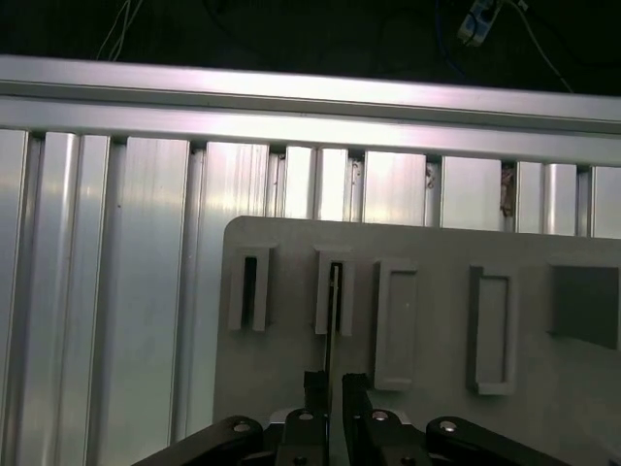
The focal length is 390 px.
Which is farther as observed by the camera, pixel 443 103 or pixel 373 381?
pixel 443 103

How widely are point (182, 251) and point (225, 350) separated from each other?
53 mm

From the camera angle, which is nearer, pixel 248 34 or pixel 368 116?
pixel 368 116

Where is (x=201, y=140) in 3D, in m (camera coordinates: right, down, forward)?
(-0.054, -0.050, 0.194)

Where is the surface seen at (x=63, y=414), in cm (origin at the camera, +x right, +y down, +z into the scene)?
(-11.9, 8.5, 18.4)

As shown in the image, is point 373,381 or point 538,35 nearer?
point 373,381

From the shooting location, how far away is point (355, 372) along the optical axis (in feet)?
0.598

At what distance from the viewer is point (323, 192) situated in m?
0.194

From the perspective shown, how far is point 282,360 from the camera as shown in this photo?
0.181 meters

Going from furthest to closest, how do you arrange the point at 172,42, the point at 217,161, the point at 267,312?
the point at 172,42
the point at 217,161
the point at 267,312

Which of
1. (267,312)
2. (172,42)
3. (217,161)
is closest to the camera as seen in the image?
(267,312)

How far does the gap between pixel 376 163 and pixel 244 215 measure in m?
0.072

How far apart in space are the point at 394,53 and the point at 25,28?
3.257ft

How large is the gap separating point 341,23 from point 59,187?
104.1cm

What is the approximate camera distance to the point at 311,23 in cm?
103.9

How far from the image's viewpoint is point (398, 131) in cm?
19.7

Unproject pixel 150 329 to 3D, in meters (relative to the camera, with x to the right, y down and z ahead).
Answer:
(-0.077, 0.044, 0.187)

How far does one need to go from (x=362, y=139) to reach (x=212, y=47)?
3.268 feet

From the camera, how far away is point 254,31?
1.033 m

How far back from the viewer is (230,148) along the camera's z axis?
0.194m

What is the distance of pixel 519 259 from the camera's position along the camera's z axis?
0.188 metres

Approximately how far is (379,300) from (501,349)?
2.40 inches

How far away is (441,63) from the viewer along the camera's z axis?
3.440 ft
